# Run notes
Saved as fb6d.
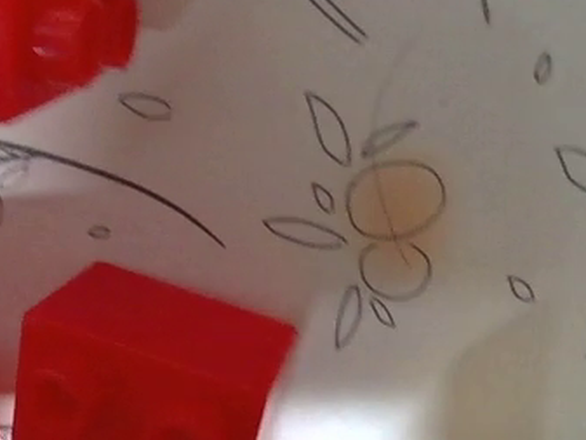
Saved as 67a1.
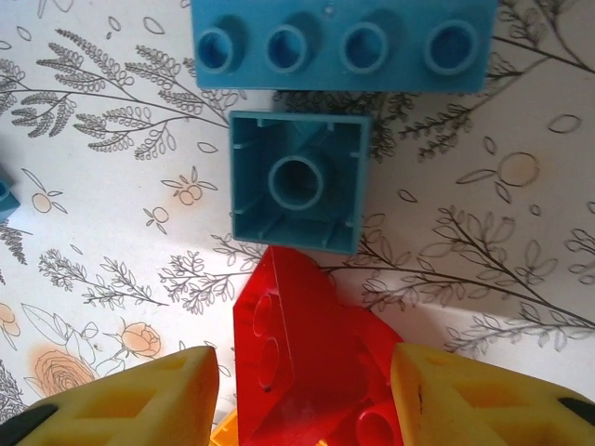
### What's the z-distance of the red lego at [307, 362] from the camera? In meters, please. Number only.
0.079

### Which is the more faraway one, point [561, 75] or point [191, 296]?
point [191, 296]

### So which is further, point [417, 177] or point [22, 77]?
point [22, 77]

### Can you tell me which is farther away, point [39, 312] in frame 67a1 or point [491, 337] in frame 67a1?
point [39, 312] in frame 67a1

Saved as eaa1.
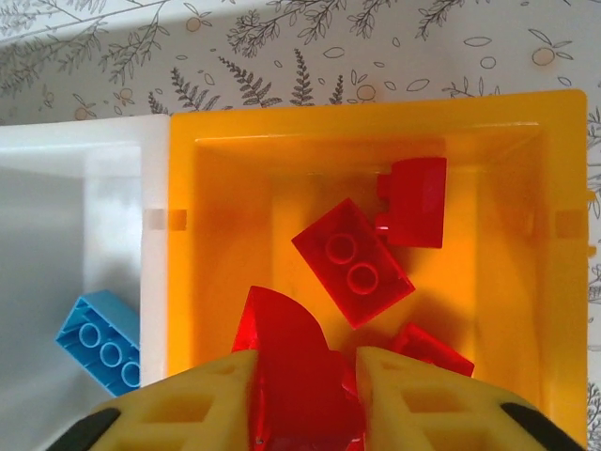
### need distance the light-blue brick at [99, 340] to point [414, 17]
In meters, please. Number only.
0.227

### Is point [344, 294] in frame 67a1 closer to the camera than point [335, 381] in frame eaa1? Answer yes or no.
No

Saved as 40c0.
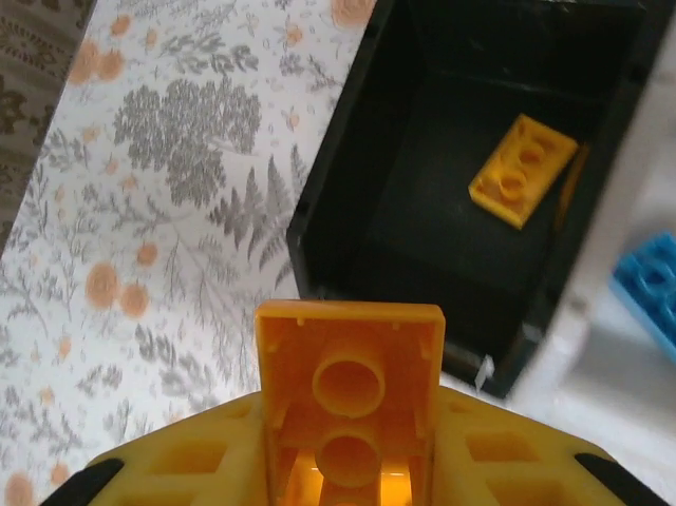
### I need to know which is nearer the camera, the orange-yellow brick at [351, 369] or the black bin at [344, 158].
orange-yellow brick

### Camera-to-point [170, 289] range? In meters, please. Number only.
0.323

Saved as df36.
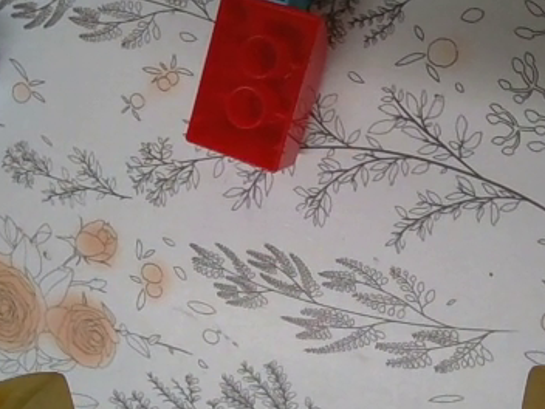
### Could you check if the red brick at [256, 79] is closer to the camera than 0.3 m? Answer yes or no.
Yes

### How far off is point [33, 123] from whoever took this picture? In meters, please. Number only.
0.237

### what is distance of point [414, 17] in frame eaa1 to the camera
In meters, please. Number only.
0.175

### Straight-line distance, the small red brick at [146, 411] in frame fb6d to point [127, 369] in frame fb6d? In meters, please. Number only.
0.006

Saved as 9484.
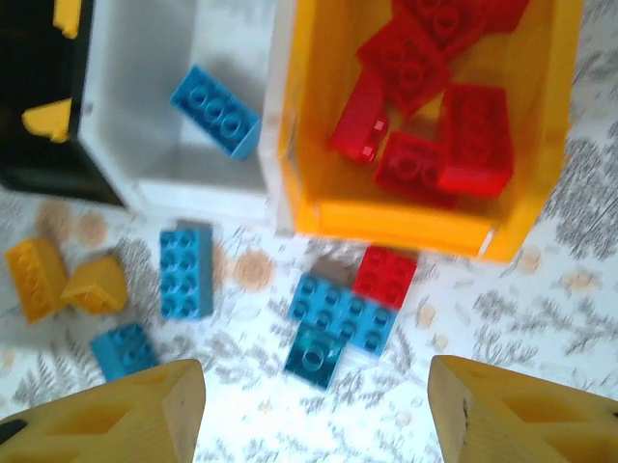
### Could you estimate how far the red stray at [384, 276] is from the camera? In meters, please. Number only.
0.226

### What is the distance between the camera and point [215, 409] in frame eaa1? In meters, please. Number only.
0.063

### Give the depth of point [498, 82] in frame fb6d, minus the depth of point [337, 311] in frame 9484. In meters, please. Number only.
-0.145

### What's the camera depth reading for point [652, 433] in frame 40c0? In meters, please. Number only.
0.165

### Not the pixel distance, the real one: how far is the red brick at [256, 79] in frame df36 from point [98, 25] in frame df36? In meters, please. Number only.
0.077

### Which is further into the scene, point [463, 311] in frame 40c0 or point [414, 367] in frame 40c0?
point [463, 311] in frame 40c0

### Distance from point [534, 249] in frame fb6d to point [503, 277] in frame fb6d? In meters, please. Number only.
0.005

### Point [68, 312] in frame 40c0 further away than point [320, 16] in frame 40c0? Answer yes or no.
Yes

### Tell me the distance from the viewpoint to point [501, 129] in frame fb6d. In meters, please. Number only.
0.091

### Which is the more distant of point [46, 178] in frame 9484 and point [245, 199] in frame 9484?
point [46, 178] in frame 9484

